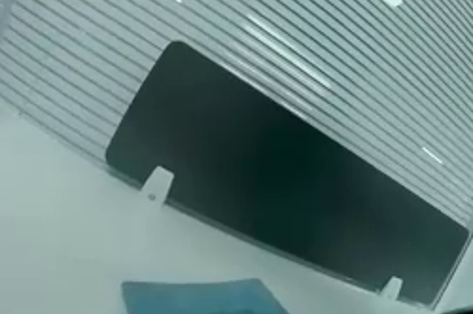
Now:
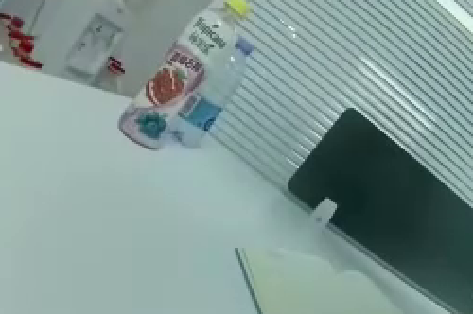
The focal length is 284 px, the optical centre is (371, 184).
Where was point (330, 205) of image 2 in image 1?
[164, 175]
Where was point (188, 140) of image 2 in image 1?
out of view
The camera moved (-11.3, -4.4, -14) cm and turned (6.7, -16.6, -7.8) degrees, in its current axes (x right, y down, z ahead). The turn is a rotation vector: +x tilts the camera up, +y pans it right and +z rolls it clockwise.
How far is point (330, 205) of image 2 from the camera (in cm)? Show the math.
Match in image 1: (164, 175)
Lens distortion: too large to triangulate
Depth by eye ≈ 61.6 cm
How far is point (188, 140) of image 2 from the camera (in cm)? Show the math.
Match in image 1: out of view, so can't triangulate
Depth by eye ≈ 40.4 cm
